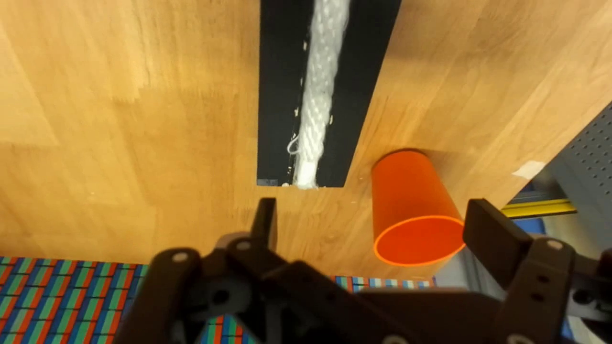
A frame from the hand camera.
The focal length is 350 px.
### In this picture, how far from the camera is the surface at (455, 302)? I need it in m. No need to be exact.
0.09

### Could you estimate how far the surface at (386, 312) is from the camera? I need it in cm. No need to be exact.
8

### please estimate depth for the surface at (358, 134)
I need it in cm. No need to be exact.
23

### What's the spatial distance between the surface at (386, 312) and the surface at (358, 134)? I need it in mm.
164

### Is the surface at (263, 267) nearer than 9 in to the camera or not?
yes

